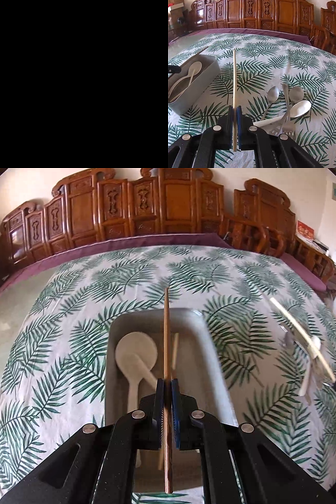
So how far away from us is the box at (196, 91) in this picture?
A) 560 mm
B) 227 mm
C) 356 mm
B) 227 mm
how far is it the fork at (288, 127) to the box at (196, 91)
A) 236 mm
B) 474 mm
A) 236 mm
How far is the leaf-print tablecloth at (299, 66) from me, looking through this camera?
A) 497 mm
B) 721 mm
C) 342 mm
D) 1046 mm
C) 342 mm
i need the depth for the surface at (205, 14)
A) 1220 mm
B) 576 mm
A) 1220 mm
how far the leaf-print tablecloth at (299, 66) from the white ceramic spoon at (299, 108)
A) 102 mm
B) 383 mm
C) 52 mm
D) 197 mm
D) 197 mm
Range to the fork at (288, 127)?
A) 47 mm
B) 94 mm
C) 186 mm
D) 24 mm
C) 186 mm
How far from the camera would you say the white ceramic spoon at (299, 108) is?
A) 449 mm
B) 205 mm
B) 205 mm
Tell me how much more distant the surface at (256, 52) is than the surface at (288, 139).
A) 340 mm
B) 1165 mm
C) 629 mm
A) 340 mm
